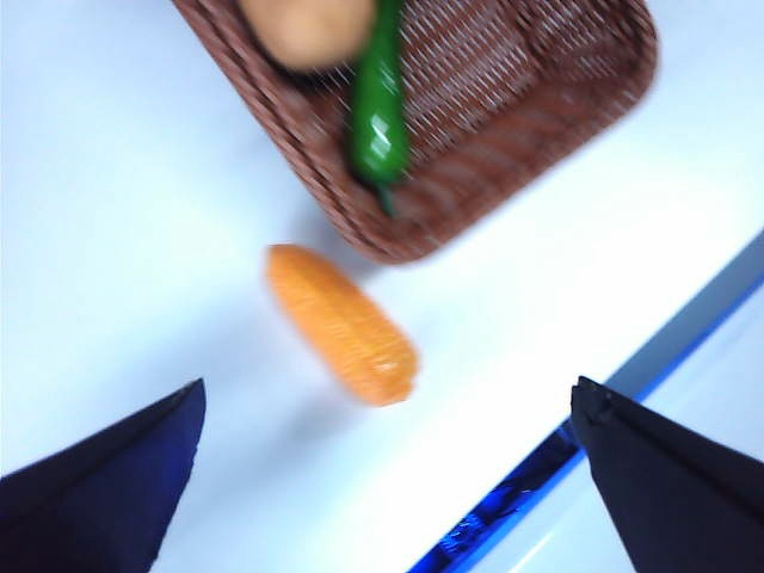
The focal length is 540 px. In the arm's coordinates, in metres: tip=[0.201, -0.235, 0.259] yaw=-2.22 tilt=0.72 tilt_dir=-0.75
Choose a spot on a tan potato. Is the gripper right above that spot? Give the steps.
Tan potato: pixel (306, 35)
Where the gripper would land: (359, 455)
Offset right in the picture ≈ -0.037 m
Offset up in the picture ≈ 0.204 m
Picture right, in the arm's axes = (cos(yaw), sin(yaw)) = (cos(-2.22), sin(-2.22)) = (-0.605, -0.797)
Picture up, in the arm's axes = (-sin(yaw), cos(yaw)) = (0.797, -0.605)
Move = offset right × picture right + offset up × picture up = -0.037 × (-0.605, -0.797) + 0.204 × (0.797, -0.605) = (0.185, -0.094) m
Target = tip + move = (0.201, -0.235) + (0.185, -0.094) = (0.386, -0.329) m
Length of the move = √(0.185² + (-0.094)²) = 0.208 m
Lined up (within 0.02 m)? 0.208 ≥ 0.02, so no
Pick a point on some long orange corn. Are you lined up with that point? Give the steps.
Long orange corn: pixel (346, 327)
Where the gripper would land: (359, 455)
Offset right in the picture ≈ -0.011 m
Offset up in the picture ≈ 0.069 m
Picture right, in the arm's axes = (cos(yaw), sin(yaw)) = (cos(-2.22), sin(-2.22)) = (-0.605, -0.797)
Picture up, in the arm's axes = (-sin(yaw), cos(yaw)) = (0.797, -0.605)
Move = offset right × picture right + offset up × picture up = -0.011 × (-0.605, -0.797) + 0.069 × (0.797, -0.605) = (0.062, -0.033) m
Target = tip + move = (0.201, -0.235) + (0.062, -0.033) = (0.263, -0.268) m
Length of the move = √(0.062² + (-0.033)²) = 0.070 m
Lined up (within 0.02 m)? 0.070 ≥ 0.02, so no
